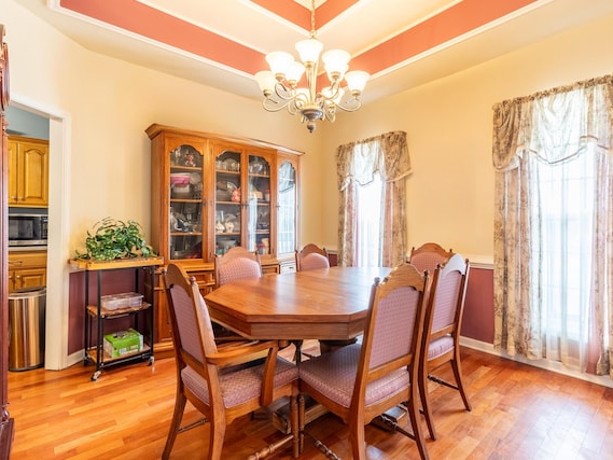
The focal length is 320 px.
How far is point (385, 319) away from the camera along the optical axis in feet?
4.46

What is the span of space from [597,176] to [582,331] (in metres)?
1.17

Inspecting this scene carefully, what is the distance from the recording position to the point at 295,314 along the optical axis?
4.87 feet

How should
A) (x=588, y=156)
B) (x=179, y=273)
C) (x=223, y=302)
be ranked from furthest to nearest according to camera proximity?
(x=588, y=156), (x=223, y=302), (x=179, y=273)

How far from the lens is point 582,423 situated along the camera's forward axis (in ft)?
6.11

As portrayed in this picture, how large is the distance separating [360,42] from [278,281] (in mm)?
2473

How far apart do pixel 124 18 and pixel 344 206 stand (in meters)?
2.86

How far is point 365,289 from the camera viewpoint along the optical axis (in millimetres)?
2029

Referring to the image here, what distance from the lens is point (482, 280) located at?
9.71ft

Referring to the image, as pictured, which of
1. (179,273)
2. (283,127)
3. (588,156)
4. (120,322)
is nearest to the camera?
(179,273)

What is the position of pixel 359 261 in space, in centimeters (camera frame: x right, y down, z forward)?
(68, 40, 408)

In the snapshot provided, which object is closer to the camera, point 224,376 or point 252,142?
point 224,376

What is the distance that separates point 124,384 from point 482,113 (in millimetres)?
3785

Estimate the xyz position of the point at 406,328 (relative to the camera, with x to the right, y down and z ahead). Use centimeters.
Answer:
(47, 45, 147)

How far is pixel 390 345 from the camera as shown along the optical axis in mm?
1415

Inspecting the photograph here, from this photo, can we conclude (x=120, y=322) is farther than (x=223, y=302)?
Yes

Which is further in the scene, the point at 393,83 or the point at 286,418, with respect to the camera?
the point at 393,83

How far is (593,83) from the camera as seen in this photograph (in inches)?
88.8

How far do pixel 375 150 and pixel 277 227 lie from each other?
1.50m

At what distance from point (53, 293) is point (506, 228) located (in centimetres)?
384

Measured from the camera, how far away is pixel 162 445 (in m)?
1.78

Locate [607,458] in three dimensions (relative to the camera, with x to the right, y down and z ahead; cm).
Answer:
(155, 118, 159)

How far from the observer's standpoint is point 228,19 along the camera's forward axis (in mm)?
2824
